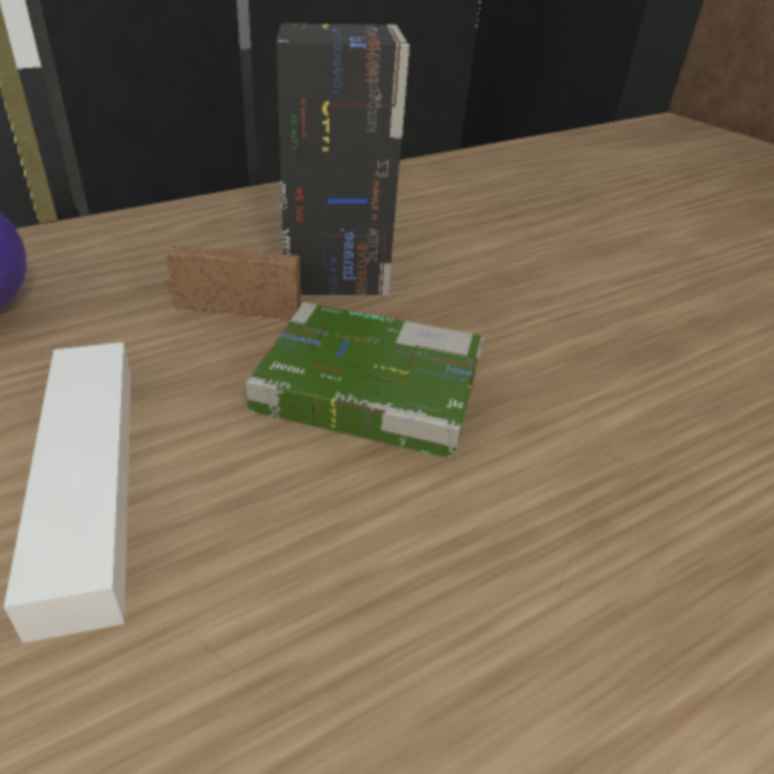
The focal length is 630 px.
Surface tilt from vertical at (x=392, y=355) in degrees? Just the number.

90

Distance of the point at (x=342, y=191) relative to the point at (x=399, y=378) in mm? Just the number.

103

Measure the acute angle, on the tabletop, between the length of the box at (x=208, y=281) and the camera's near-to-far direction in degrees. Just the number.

89

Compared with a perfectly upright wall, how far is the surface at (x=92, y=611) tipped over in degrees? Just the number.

0

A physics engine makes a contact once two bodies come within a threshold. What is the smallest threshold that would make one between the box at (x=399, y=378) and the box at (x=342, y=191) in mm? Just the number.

33

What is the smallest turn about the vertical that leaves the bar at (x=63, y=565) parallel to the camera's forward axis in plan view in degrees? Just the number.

20

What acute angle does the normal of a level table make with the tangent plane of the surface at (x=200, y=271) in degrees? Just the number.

0

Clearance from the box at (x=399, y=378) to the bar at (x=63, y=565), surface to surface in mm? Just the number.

47

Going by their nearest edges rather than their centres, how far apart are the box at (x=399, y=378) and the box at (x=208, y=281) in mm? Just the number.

10

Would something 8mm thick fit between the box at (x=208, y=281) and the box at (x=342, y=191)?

Yes

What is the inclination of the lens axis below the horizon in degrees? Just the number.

38

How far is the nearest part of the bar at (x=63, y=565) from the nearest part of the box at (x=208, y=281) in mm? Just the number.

57

